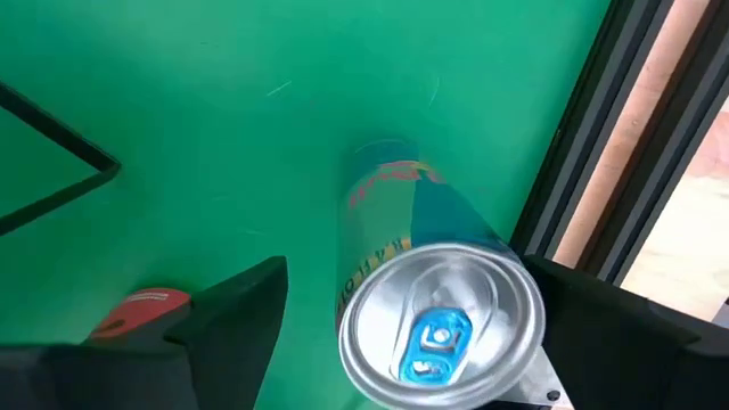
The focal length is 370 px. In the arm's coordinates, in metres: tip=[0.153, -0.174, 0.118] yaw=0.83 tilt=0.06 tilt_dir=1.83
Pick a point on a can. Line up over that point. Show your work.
Can: pixel (439, 324)
Where the gripper would land: (401, 269)
Gap right in the image ≈ 0.007 m
Gap up in the image ≈ -0.005 m
Image right, in the arm's axes = (cos(yaw), sin(yaw)) = (cos(0.83), sin(0.83)) = (0.675, 0.738)
Image up, in the arm's axes = (-sin(yaw), cos(yaw)) = (-0.738, 0.675)
Move = gap right × image right + gap up × image up = 0.007 × (0.675, 0.738) + (-0.005) × (-0.738, 0.675) = (0.008, 0.002) m
Goal = tip + move = (0.153, -0.174) + (0.008, 0.002) = (0.161, -0.172) m
Length of the move = √(0.008² + 0.002²) = 0.008 m
Lined up already (within 0.02 m)? 0.008 < 0.02, so yes
